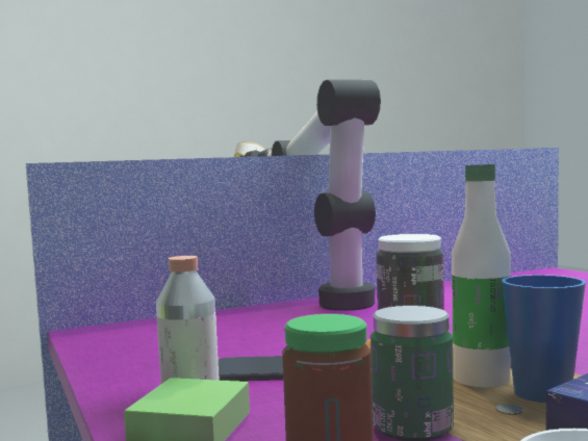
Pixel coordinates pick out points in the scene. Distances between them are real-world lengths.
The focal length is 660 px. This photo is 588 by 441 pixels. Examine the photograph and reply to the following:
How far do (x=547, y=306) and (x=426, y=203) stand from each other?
695 millimetres

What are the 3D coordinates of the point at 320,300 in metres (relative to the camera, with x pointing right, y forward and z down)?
(0.044, 1.119, 0.136)

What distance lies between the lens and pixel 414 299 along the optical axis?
799mm

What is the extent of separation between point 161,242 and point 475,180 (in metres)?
0.572

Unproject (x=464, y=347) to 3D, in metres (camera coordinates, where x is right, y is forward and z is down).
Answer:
(0.179, 0.694, 0.134)

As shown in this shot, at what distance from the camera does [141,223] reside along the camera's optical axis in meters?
1.067

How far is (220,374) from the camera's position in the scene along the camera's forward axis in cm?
73.4

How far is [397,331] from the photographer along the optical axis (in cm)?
54.8

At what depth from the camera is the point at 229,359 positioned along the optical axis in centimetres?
79.4

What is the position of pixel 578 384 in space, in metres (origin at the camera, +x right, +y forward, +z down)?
(0.245, 0.571, 0.142)

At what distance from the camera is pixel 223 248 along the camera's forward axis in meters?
1.130

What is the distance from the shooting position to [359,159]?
3.550 ft

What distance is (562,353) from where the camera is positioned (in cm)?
62.8

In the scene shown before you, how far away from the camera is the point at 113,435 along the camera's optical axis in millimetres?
589
